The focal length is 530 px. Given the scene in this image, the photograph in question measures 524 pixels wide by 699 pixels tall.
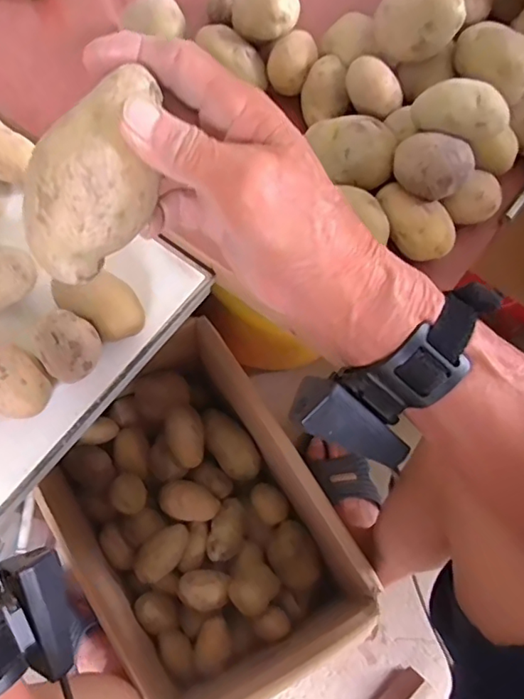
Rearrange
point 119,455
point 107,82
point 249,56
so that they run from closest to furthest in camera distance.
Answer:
point 107,82 < point 249,56 < point 119,455

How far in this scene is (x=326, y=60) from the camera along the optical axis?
542mm

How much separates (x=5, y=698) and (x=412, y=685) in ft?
2.10

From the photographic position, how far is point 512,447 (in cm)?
28.4

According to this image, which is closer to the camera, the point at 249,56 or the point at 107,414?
the point at 249,56

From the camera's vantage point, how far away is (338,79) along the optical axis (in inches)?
21.21

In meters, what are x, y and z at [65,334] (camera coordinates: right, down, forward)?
(-0.160, -0.010, 0.423)

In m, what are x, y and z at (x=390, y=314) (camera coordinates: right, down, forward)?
(0.062, -0.015, 0.273)

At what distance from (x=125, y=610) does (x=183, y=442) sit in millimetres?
223

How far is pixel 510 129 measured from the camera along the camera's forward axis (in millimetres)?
534

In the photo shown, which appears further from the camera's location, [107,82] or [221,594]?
[221,594]

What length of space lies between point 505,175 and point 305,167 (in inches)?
14.00

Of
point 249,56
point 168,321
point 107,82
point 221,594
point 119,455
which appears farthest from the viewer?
point 119,455

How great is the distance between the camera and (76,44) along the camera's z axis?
1.966ft

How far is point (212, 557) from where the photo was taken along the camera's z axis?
2.150ft

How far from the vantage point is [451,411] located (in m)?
0.29

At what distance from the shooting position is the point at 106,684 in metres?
0.46

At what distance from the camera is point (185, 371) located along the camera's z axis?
754mm

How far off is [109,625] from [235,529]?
198 mm

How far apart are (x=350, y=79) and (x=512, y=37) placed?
13.5cm

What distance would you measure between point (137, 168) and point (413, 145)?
0.987 feet

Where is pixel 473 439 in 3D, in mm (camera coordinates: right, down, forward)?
(112, 50, 291)

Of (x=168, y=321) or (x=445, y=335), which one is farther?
(x=168, y=321)
